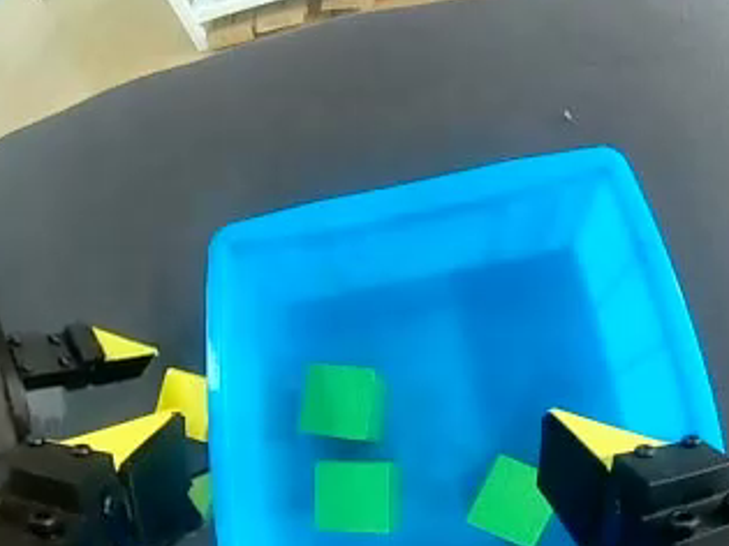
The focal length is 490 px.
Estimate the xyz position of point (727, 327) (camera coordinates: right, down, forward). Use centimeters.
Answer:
(17.9, 3.0, 19.3)

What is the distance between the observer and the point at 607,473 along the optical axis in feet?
0.248

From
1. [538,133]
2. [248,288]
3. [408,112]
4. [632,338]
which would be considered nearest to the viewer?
[632,338]

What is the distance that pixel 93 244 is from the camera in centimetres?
30.4

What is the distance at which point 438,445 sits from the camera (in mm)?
205

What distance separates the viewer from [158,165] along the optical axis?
31.7 centimetres

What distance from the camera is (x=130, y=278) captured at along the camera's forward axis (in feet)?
0.935

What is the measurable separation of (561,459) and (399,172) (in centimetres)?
20.0

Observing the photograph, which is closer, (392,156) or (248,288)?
(248,288)

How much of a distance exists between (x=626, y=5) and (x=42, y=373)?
1.404 feet

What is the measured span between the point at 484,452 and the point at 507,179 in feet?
0.381

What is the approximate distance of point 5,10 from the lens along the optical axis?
7.853ft

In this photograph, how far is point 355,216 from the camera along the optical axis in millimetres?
184

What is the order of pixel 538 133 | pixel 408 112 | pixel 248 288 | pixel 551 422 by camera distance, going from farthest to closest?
pixel 408 112, pixel 538 133, pixel 248 288, pixel 551 422

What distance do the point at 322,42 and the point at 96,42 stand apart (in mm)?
2025

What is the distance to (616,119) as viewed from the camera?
9.92 inches

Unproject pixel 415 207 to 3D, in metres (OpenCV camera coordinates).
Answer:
(0.019, -0.025, 0.182)

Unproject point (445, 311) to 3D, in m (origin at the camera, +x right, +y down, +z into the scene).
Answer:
(0.038, 0.018, 0.227)

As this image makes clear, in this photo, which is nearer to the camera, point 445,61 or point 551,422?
point 551,422

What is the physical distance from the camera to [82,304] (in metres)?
0.287

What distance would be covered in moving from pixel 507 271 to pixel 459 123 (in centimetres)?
10.0

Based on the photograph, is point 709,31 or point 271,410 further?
point 709,31

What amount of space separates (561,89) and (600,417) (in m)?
0.194
